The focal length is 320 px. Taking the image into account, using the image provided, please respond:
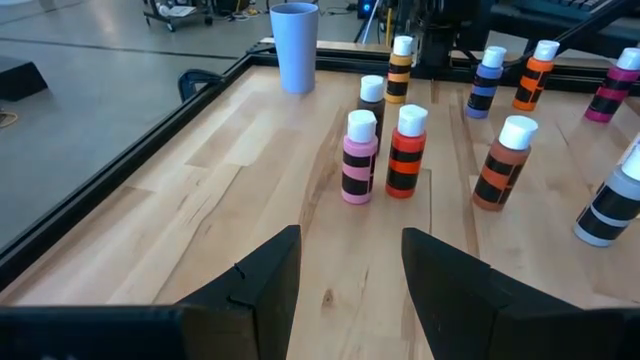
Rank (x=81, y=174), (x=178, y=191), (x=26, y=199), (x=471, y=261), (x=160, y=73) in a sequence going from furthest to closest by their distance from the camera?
(x=160, y=73)
(x=81, y=174)
(x=26, y=199)
(x=178, y=191)
(x=471, y=261)

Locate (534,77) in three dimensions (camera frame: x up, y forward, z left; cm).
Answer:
(15.8, 48.0, -31.7)

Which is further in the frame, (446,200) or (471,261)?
(446,200)

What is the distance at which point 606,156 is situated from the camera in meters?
0.416

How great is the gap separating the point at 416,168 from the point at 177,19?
162.86 inches

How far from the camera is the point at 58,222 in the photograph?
319 millimetres

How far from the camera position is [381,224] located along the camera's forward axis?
33.2cm

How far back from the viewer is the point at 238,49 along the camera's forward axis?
126.30 inches

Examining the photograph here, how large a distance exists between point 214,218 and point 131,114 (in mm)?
2325

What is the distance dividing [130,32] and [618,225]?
4.454 metres

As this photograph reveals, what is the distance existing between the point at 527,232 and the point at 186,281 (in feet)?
1.077

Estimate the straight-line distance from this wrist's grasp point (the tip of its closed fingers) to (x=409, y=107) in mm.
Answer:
239

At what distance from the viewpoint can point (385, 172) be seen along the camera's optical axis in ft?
1.303

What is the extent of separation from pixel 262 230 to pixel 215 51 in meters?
3.287

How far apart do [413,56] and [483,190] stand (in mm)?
367

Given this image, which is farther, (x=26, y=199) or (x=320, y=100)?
(x=26, y=199)

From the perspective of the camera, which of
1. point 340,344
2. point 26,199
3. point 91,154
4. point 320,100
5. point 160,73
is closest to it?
point 340,344

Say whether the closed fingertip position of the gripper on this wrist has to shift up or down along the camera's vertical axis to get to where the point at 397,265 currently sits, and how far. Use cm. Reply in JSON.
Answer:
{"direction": "down", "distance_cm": 5.6}

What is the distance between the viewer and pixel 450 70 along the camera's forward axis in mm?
592

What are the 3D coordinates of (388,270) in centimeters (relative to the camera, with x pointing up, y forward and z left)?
(-7.8, 28.9, -5.9)

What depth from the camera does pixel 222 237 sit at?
32.1cm

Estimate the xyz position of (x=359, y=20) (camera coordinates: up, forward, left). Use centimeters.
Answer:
(189.3, 375.6, -42.6)

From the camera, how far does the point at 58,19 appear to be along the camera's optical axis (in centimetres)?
394.3

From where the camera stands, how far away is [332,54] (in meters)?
0.668

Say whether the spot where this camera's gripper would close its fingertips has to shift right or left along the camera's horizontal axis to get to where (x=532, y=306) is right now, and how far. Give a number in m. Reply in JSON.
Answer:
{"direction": "right", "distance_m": 0.028}

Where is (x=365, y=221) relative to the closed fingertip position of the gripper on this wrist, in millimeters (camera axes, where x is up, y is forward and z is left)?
(-21, 225, -34)

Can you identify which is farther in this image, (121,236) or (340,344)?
(121,236)
